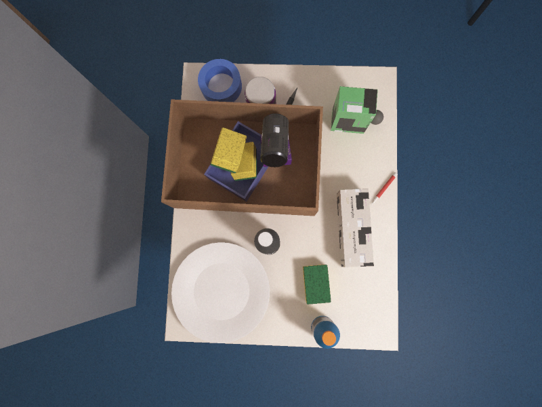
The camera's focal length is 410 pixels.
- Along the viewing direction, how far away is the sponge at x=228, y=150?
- 1.00 metres
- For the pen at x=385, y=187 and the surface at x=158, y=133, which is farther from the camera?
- The surface at x=158, y=133
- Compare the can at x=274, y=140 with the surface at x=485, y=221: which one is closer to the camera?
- The can at x=274, y=140
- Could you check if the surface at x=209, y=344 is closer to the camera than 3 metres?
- Yes
